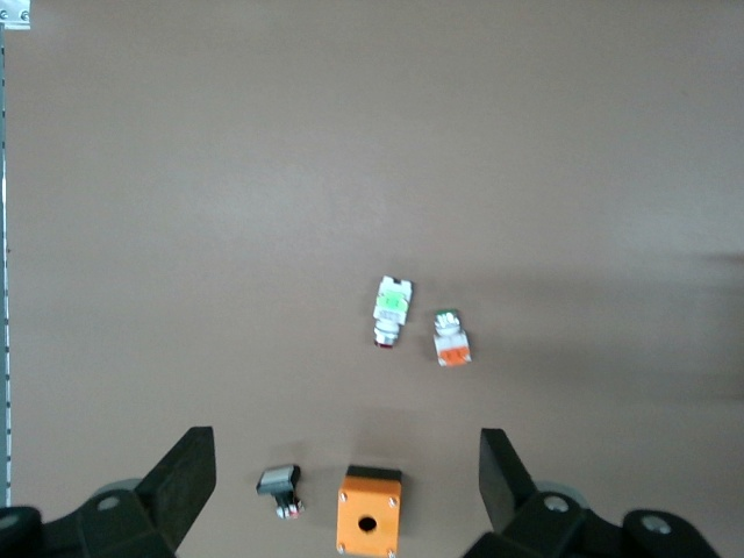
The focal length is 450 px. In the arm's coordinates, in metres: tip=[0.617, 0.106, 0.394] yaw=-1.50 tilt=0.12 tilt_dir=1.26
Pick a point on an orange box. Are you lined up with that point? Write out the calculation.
Orange box: pixel (369, 526)
Where the gripper would land: (401, 321)
Gap right in the image ~ -0.041 m
Gap up in the image ~ -0.240 m
Image right, in the arm's axes = (cos(yaw), sin(yaw)) = (cos(-1.50), sin(-1.50)) = (0.071, -0.997)
Image up, in the arm's axes = (-sin(yaw), cos(yaw)) = (0.997, 0.071)
Move = gap right * image right + gap up * image up = -0.041 * (0.071, -0.997) + (-0.240) * (0.997, 0.071) = (-0.242, 0.024) m
Target = tip + move = (0.617, 0.106) + (-0.242, 0.024) = (0.375, 0.130) m
Distance to move = sqrt((-0.242)**2 + 0.024**2) = 0.243 m
Lined up (within 0.02 m)? 0.243 >= 0.02, so no
